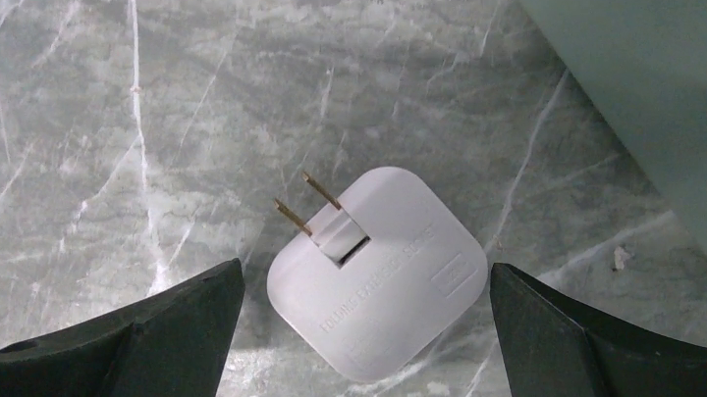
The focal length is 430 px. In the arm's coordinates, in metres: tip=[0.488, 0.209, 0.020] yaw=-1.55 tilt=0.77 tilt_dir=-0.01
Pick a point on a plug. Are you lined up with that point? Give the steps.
Plug: pixel (379, 277)
Where the gripper would land if it went straight down: (367, 271)
Gap right in the picture ~ 0.005 m
Gap up in the picture ~ 0.000 m
Picture right, in the arm's axes = (cos(yaw), sin(yaw)) = (cos(-1.55), sin(-1.55)) = (0.021, -1.000)
Picture up, in the arm's axes = (-sin(yaw), cos(yaw)) = (1.000, 0.021)
Move = gap right * picture right + gap up * picture up = 0.005 * (0.021, -1.000) + 0.000 * (1.000, 0.021) = (0.000, -0.005) m
Goal = tip + move = (0.488, 0.209) + (0.000, -0.005) = (0.488, 0.204) m
Length of the move = sqrt(0.000**2 + (-0.005)**2) = 0.005 m
Lined up (within 0.02 m)? 0.005 < 0.02, so yes
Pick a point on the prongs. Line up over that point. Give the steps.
Prongs: pixel (294, 217)
Where the gripper would land if it went straight down: (367, 271)
Gap right in the picture ~ -0.026 m
Gap up in the picture ~ 0.019 m
Picture right, in the arm's axes = (cos(yaw), sin(yaw)) = (cos(-1.55), sin(-1.55)) = (0.021, -1.000)
Picture up, in the arm's axes = (-sin(yaw), cos(yaw)) = (1.000, 0.021)
Move = gap right * picture right + gap up * picture up = -0.026 * (0.021, -1.000) + 0.019 * (1.000, 0.021) = (0.018, 0.026) m
Goal = tip + move = (0.488, 0.209) + (0.018, 0.026) = (0.506, 0.235) m
Length of the move = sqrt(0.018**2 + 0.026**2) = 0.032 m
Lined up to begin with (within 0.02 m)? 0.032 >= 0.02, so no
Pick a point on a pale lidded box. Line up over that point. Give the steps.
Pale lidded box: pixel (678, 103)
Where the gripper would land if it went straight down: (367, 271)
Gap right in the picture ~ 0.081 m
Gap up in the picture ~ 0.052 m
Picture right, in the arm's axes = (cos(yaw), sin(yaw)) = (cos(-1.55), sin(-1.55)) = (0.021, -1.000)
Picture up, in the arm's axes = (-sin(yaw), cos(yaw)) = (1.000, 0.021)
Move = gap right * picture right + gap up * picture up = 0.081 * (0.021, -1.000) + 0.052 * (1.000, 0.021) = (0.054, -0.080) m
Goal = tip + move = (0.488, 0.209) + (0.054, -0.080) = (0.542, 0.129) m
Length of the move = sqrt(0.054**2 + (-0.080)**2) = 0.097 m
Lined up to begin with (within 0.02 m)? 0.097 >= 0.02, so no
